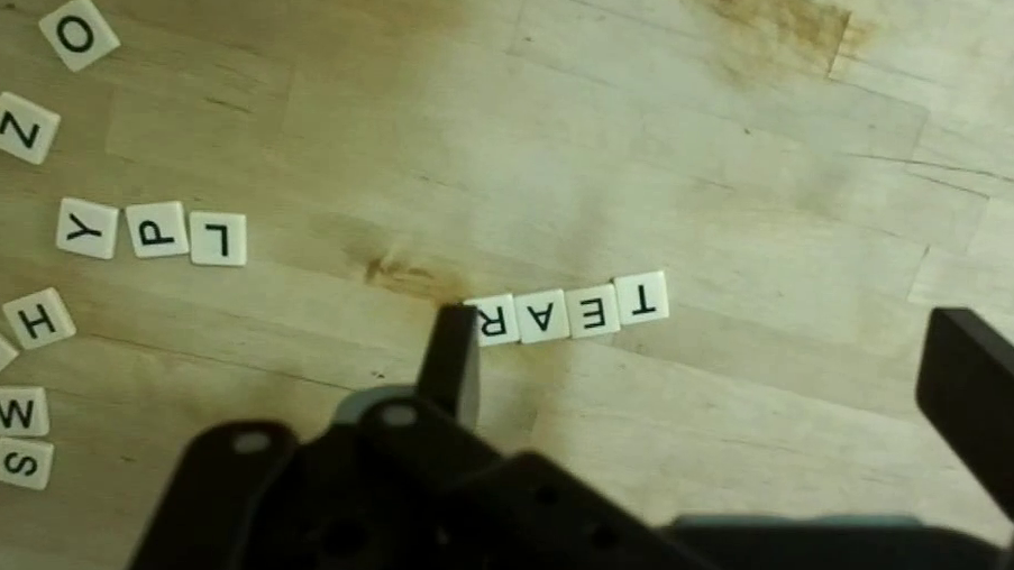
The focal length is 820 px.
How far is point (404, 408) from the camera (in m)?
0.116
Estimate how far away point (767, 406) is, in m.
0.324
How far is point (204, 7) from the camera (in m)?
0.273
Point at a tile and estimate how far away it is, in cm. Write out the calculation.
Pixel: (79, 33)
Edge pixels: (55, 50), (102, 17)
Size in the image = sqrt((102 - 55)^2 + (50 - 17)^2) = 57 px
Actual size: about 1.9 cm
Depth = focal length * actual size / size in the image = 820 * 1.9 / 57 = 27.3 cm
